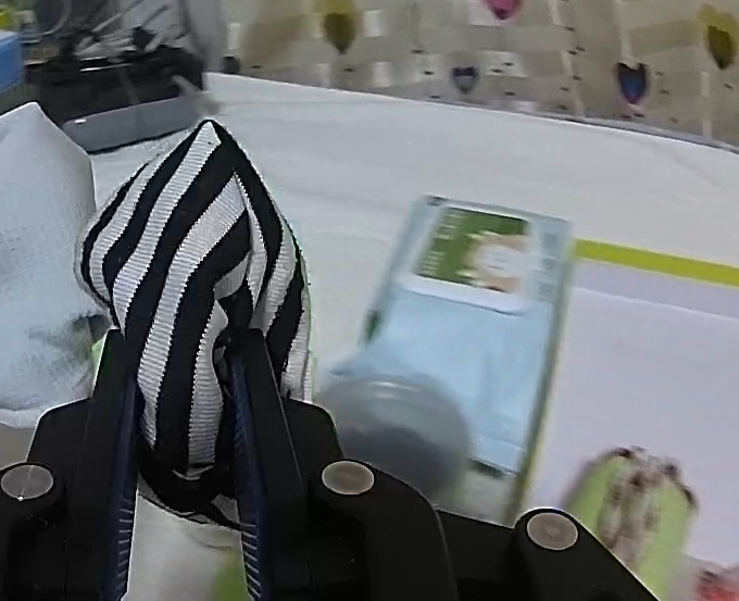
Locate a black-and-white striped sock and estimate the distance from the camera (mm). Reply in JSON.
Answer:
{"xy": [198, 259], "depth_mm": 104}

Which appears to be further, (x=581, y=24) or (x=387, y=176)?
(x=581, y=24)

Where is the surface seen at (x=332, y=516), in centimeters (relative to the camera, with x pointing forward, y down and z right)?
(8.1, 2.7, -0.3)

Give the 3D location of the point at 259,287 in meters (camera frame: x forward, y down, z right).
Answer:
(0.113, -0.002, -0.019)

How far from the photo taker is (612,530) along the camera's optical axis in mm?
220

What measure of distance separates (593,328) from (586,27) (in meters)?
0.484

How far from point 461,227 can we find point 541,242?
0.043 metres

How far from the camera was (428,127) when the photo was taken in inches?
22.85

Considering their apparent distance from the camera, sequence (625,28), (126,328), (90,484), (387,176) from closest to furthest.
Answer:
(90,484), (126,328), (387,176), (625,28)

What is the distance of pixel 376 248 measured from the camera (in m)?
0.439

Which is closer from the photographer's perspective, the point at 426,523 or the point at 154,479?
the point at 426,523

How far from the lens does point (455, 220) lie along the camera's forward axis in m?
0.347

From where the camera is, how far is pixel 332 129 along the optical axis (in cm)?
57.4

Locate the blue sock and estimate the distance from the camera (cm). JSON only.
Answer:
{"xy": [8, 259], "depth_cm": 14.0}

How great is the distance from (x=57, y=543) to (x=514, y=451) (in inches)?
8.83

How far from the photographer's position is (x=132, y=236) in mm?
110

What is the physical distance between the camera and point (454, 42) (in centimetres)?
73.8

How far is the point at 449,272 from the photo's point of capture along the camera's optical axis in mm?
302

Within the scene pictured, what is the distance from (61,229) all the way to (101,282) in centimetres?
4.3
